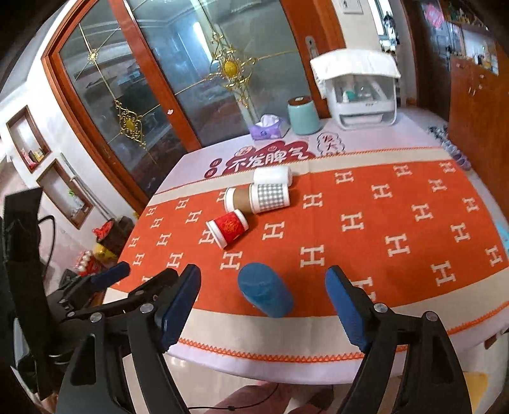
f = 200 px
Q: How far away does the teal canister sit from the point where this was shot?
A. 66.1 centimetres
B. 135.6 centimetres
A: A.
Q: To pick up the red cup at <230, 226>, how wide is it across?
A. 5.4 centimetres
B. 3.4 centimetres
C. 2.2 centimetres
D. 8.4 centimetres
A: D.
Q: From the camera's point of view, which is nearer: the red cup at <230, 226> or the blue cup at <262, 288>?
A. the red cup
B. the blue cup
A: B.
